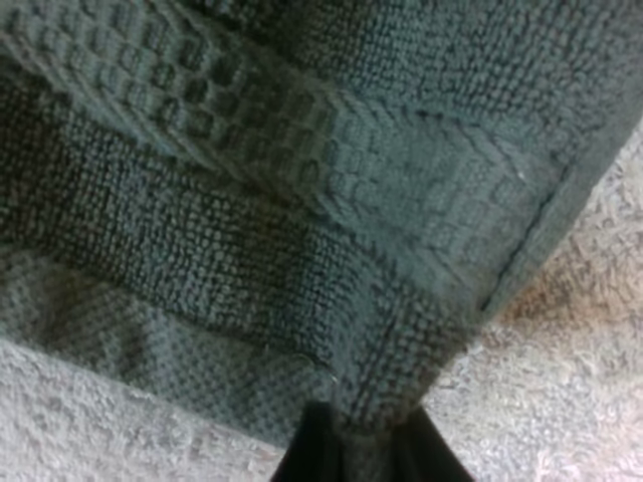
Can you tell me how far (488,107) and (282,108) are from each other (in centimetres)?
3.4

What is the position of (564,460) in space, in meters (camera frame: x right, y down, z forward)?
(0.051, 0.046, 0.137)

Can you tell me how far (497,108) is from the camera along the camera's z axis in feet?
0.308

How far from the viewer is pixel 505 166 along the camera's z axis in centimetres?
9.3

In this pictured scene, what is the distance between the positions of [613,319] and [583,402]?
2.1 centimetres

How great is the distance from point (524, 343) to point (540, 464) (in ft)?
0.108

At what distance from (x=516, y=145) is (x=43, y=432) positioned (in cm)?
12.7

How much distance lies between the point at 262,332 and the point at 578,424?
7.2 cm

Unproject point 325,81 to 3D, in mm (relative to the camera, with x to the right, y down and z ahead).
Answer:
(-2, -29, 105)

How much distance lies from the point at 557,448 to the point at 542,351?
0.086 ft

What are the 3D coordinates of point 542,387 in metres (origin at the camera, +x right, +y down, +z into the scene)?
(0.044, 0.028, 0.129)

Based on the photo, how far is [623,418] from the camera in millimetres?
131

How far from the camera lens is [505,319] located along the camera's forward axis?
120mm

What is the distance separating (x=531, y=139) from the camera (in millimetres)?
93

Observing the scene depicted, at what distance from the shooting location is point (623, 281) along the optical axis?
0.117 metres

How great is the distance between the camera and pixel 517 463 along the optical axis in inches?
5.46

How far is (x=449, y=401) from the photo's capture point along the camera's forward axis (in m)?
0.132

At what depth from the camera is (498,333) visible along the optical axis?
123 mm
